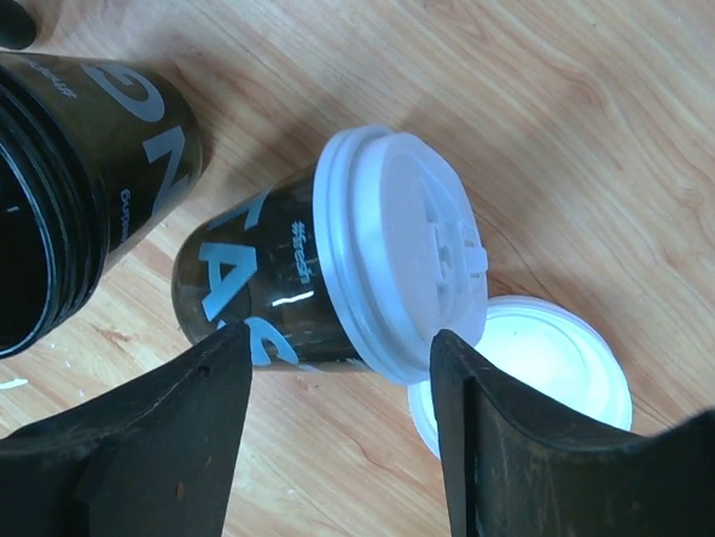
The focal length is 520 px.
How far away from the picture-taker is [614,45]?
0.182 m

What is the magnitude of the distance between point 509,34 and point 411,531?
0.272 metres

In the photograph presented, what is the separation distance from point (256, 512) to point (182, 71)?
26.4cm

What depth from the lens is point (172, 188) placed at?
195mm

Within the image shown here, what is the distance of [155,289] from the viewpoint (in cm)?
27.2

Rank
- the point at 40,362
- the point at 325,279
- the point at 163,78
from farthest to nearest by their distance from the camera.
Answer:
the point at 40,362
the point at 163,78
the point at 325,279

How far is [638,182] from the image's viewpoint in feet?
0.652

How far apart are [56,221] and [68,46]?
0.453ft

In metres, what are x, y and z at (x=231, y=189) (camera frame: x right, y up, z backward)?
(-0.058, 0.036, -0.238)

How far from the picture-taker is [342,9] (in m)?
0.196

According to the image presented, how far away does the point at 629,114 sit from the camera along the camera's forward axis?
19.0 centimetres

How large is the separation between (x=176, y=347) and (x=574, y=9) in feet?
0.805

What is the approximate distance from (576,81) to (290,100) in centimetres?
11.1

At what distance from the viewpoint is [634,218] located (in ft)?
0.672

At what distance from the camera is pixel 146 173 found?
173 millimetres

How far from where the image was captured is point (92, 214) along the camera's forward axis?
0.142 metres

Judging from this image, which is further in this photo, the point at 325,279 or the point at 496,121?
the point at 496,121

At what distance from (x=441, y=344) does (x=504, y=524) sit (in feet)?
0.196

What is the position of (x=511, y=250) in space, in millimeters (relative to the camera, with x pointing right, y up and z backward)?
(66, 7, -222)

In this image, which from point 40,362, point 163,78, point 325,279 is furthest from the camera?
point 40,362

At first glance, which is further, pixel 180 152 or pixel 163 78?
pixel 163 78

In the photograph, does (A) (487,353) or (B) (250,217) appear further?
(A) (487,353)

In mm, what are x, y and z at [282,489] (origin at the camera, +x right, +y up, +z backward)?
(-46, -135, -317)
